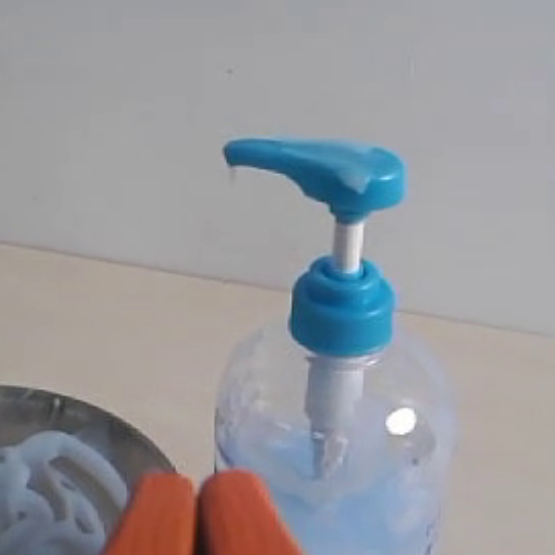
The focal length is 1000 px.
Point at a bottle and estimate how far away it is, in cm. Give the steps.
Position in the image: (335, 407)
Opposite edges: (220, 388), (450, 397)
Size in pixels = √((450 - 220)² + (397 - 388)²) = 230 px
Physical size ≈ 8.3 cm
Depth = focal length · physical size / size in pixels = 1000 · 8.3 / 230 = 36.1 cm
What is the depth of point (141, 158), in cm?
71.6
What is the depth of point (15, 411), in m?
0.604
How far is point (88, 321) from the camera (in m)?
0.704
